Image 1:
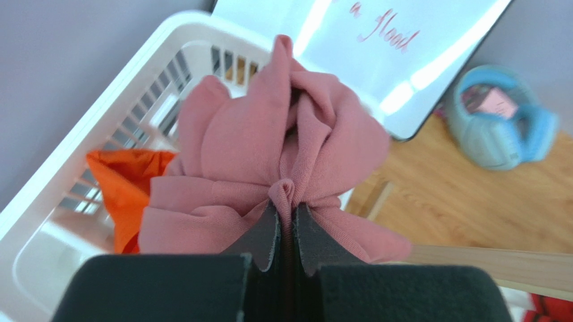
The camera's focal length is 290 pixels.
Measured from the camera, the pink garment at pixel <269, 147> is 14.1 cm away.
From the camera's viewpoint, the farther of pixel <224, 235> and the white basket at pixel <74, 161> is the white basket at pixel <74, 161>.
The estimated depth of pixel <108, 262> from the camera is 3.3 cm.
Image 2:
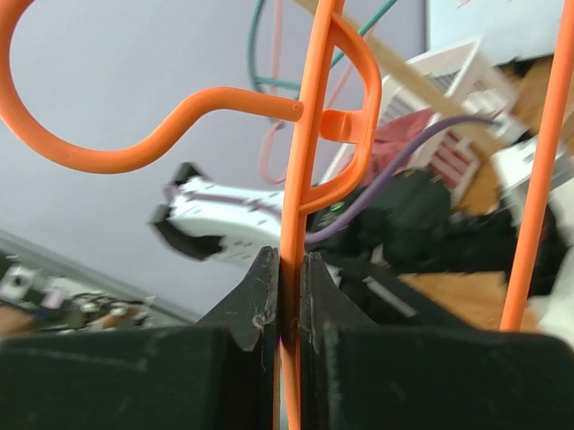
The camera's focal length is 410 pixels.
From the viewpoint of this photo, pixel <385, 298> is 70.1 cm away.
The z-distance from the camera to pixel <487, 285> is 58.6 cm.
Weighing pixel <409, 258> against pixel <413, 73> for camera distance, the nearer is pixel <409, 258>.
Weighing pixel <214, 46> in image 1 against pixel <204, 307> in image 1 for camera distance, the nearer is pixel <204, 307> in image 1.
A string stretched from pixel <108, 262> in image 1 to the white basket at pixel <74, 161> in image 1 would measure 37.0 cm.
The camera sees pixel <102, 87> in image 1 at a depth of 38.6 cm.
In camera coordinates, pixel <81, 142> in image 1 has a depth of 32.3 cm.
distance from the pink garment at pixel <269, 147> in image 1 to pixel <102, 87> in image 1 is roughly 35.7 cm
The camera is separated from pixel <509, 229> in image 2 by 35.4 cm.
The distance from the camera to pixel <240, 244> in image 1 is 8.4 cm.
